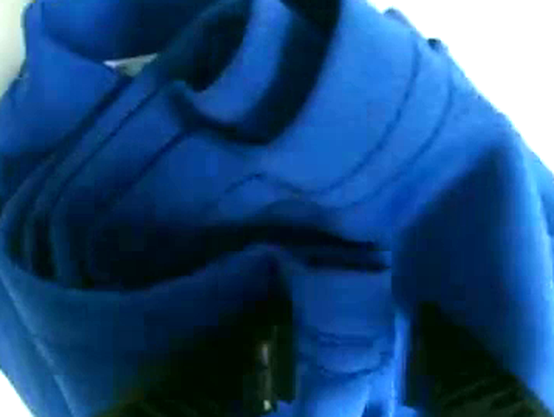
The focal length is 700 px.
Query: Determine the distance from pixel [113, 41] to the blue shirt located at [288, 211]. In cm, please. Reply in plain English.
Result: roughly 4.3 centimeters
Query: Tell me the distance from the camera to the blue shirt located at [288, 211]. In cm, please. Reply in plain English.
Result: About 11.9 centimeters from the camera.
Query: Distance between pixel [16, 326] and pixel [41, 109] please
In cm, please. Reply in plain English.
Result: Around 4.0 centimeters.
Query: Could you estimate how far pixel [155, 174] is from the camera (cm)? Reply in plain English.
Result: The depth is 11.9 centimeters.
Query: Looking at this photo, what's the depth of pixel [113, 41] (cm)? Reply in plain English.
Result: Its depth is about 12.6 centimeters.
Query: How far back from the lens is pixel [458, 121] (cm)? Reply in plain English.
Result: About 10.9 centimeters from the camera.
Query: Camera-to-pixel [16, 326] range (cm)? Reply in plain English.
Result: Close to 13.3 centimeters.
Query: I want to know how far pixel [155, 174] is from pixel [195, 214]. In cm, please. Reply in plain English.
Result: About 0.9 centimeters.
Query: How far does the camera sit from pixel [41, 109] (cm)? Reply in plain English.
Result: 12.4 centimeters.
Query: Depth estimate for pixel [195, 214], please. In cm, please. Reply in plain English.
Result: About 12.0 centimeters from the camera.
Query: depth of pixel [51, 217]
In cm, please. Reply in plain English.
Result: Estimated at 12.3 centimeters.
